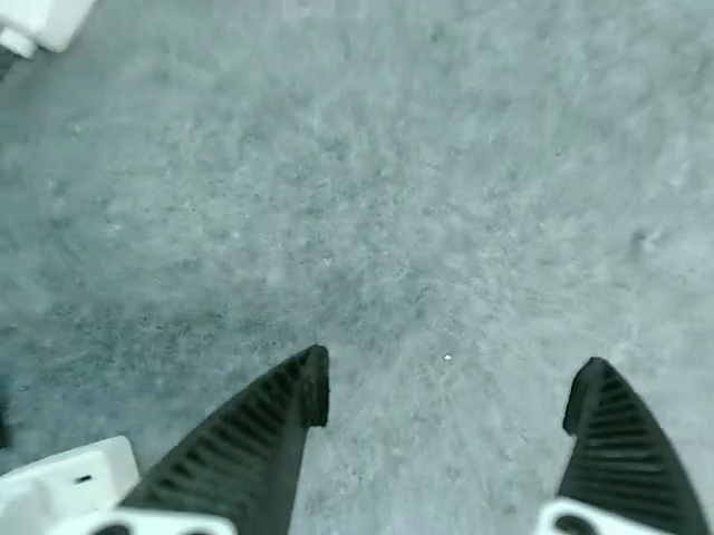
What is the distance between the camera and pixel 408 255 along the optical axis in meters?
0.188

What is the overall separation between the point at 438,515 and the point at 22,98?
0.226m

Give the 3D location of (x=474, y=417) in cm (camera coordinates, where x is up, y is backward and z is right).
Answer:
(-5.6, -18.9, 4.0)

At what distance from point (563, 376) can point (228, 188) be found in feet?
0.474

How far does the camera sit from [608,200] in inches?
7.38

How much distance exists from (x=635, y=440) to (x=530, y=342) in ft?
0.321

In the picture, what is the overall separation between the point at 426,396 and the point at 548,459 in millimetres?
50

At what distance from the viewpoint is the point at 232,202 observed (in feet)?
0.625

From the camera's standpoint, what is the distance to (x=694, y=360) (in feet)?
0.615

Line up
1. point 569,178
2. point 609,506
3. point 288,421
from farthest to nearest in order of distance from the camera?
point 569,178 > point 288,421 > point 609,506

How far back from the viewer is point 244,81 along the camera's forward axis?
0.636 ft

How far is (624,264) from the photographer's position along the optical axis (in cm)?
18.8

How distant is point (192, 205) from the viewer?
0.628ft

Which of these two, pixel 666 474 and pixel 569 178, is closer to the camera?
pixel 666 474

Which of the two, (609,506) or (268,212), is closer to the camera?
(609,506)

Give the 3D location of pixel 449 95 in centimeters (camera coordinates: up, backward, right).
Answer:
(6.5, -18.9, 3.0)

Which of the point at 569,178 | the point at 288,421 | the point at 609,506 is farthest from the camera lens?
the point at 569,178

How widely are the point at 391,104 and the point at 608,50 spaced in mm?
83

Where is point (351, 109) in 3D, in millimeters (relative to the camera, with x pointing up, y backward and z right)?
(60, -191, -7)

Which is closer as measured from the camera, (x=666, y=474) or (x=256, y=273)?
(x=666, y=474)

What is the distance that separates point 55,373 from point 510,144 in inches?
7.68

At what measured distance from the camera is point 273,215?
0.622 feet

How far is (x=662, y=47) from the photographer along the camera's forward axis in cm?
18.7
